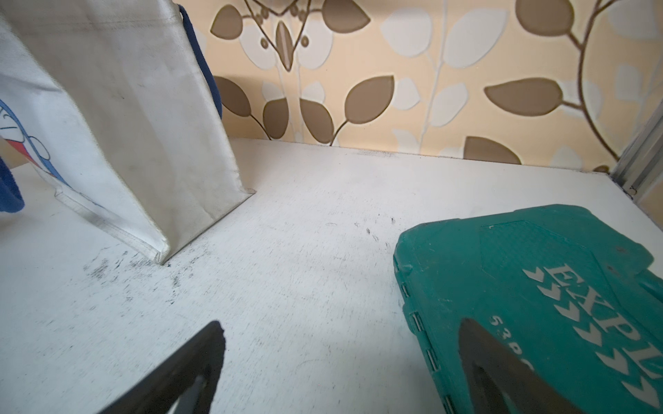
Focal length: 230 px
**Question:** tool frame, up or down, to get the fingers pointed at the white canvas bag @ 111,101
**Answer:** up

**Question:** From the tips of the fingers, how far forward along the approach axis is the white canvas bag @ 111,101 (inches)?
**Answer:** 7.0 in

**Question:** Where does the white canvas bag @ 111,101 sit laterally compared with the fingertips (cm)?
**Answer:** 22.1 cm left

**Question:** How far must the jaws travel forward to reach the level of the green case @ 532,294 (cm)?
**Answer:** 5.8 cm

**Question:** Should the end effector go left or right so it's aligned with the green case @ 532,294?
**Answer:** right

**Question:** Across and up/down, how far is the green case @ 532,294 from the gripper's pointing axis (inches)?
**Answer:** 5.4 in right; 1.5 in down

